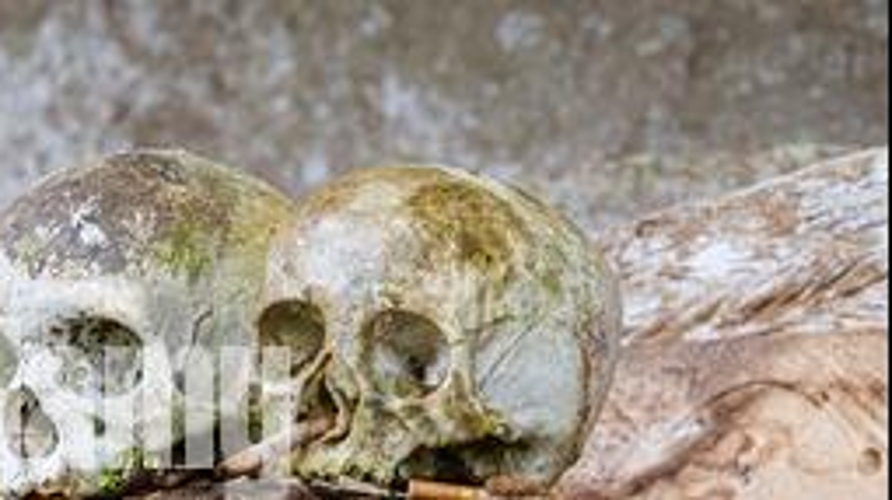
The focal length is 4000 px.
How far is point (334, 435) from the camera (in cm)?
188.5
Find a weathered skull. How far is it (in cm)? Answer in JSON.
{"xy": [442, 326], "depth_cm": 186.0}
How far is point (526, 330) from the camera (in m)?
1.88
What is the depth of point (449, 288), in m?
1.86
